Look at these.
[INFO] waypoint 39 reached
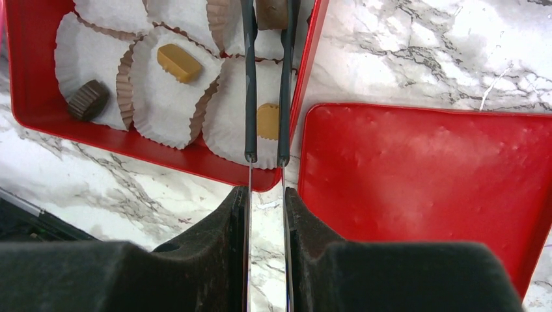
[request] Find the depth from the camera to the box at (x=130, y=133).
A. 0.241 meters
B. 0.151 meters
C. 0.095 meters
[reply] A. 0.241 meters
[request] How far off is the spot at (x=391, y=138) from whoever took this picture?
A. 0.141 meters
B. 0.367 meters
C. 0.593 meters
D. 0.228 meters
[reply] D. 0.228 meters
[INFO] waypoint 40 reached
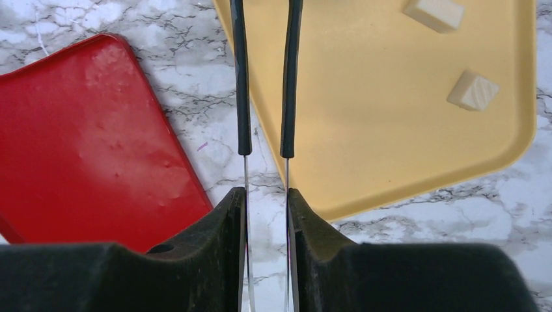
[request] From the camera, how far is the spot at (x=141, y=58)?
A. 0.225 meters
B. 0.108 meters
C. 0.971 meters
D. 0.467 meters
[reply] A. 0.225 meters
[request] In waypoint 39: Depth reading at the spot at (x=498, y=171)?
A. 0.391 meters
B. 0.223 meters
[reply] B. 0.223 meters
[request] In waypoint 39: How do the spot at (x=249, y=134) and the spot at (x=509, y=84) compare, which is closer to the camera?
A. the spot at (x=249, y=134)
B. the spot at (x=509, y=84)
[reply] A. the spot at (x=249, y=134)
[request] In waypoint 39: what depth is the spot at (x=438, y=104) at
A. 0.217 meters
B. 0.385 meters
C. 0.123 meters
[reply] A. 0.217 meters
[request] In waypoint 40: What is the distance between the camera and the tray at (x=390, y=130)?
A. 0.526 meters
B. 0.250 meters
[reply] B. 0.250 meters
